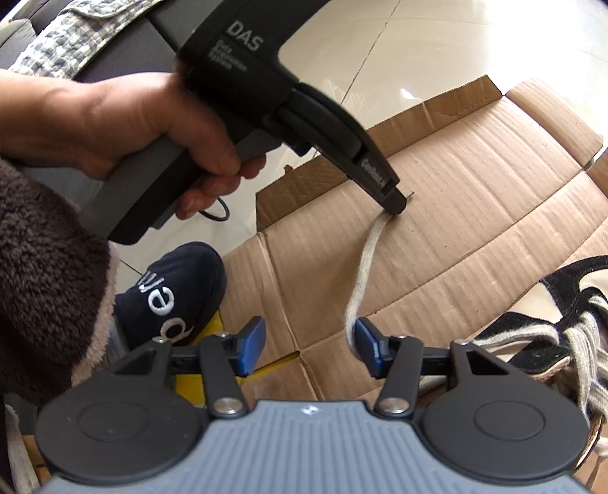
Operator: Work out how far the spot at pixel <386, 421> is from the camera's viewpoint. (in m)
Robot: 0.048 m.
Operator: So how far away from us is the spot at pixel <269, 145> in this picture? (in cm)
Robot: 15.4 cm.
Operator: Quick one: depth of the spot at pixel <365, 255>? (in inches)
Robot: 8.9 in.
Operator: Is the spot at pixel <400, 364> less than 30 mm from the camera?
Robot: No.
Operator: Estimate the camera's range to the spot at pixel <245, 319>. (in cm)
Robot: 24.5 cm.
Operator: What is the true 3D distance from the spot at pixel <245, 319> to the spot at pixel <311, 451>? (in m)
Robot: 0.215 m.
